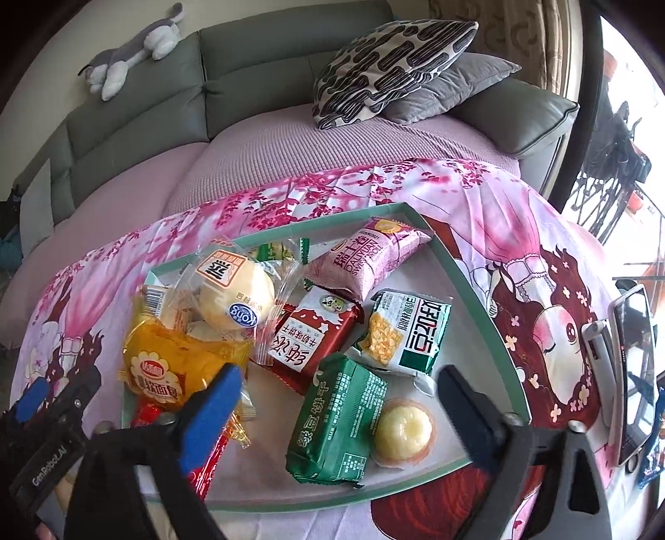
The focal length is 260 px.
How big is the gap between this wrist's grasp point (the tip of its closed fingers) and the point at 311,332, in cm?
4.8

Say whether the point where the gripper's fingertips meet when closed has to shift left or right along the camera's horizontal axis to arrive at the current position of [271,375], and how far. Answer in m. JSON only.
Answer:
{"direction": "left", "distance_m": 0.051}

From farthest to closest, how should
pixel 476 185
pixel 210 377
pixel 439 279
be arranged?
pixel 476 185 → pixel 439 279 → pixel 210 377

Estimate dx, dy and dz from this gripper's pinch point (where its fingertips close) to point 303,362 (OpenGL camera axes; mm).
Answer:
(-23, -8, -31)

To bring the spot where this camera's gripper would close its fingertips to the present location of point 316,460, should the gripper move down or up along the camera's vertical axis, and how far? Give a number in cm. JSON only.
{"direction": "down", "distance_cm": 4.7}

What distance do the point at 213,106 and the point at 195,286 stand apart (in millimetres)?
901

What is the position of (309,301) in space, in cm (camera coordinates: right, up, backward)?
(-2.0, -0.6, -18.6)

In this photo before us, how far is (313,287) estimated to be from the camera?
19.5cm

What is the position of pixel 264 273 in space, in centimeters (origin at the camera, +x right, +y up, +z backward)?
(-5.0, 1.3, -16.9)

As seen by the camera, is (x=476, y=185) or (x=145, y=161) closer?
(x=476, y=185)

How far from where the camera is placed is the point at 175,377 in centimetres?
11.4

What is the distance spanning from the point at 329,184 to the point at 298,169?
88 mm

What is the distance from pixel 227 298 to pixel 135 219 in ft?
1.538

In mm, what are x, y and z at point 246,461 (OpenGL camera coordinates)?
(-64, -118, -143)

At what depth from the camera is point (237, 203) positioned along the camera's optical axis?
1.064 feet

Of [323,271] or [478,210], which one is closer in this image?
[323,271]

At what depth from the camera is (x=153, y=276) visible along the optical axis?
23.1cm

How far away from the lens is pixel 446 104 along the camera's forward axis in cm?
42.4

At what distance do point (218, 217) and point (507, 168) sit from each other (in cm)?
57.8

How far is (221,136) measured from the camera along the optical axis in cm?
61.9

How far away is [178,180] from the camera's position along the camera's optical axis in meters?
0.538

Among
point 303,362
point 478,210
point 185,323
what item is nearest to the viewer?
point 303,362

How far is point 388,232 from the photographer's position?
0.201m

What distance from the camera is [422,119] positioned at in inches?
17.75

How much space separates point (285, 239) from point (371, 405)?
175 mm

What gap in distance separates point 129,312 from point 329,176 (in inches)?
12.84

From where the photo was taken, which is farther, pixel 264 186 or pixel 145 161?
pixel 145 161
